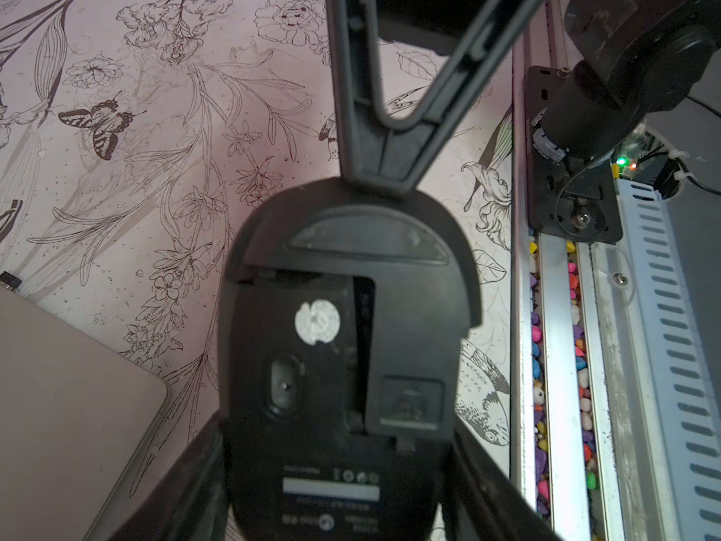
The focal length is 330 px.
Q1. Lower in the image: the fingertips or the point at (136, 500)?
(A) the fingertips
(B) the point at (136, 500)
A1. (B) the point at (136, 500)

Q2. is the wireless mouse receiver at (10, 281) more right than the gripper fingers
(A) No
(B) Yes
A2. (A) No

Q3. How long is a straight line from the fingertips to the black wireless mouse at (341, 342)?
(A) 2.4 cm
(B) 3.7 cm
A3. (B) 3.7 cm

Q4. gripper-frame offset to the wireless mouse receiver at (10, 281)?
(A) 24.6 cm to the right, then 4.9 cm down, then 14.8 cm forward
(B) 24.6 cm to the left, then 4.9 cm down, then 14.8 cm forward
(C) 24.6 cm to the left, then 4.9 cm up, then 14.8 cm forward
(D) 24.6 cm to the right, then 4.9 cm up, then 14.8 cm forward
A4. (B) 24.6 cm to the left, then 4.9 cm down, then 14.8 cm forward

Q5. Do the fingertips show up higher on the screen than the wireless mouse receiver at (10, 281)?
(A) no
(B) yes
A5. (A) no

